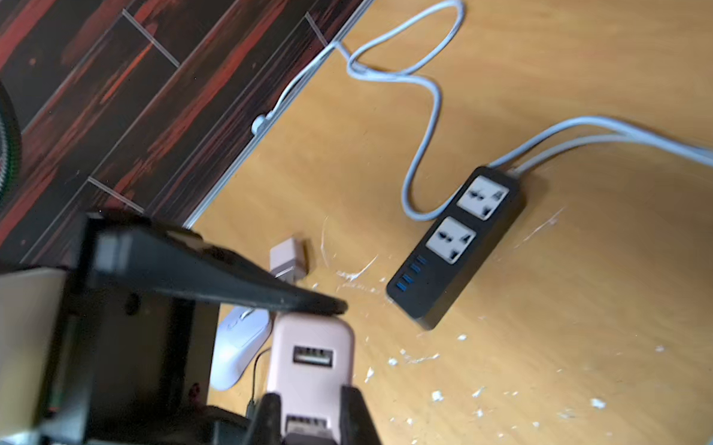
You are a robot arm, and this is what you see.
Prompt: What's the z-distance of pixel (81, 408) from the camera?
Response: 0.121 m

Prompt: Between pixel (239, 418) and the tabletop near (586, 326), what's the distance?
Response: 0.306 m

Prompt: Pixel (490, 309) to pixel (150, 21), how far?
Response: 0.578 m

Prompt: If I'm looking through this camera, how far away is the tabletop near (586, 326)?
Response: 0.357 m

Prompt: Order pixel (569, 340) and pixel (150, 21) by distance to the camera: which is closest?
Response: pixel (569, 340)

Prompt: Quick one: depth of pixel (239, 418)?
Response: 0.144 m

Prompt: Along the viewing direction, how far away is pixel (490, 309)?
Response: 0.394 m

